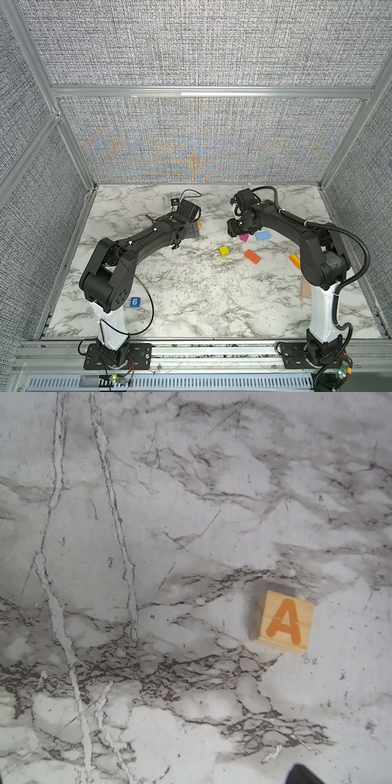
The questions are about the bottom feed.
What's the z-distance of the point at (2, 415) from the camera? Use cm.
19.5
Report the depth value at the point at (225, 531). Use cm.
21.1
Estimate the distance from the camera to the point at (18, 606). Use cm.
16.5
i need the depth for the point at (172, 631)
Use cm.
18.4
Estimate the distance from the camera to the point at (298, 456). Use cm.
23.9
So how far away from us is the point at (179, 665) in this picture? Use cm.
18.0
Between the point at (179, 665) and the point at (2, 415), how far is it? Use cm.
20.6
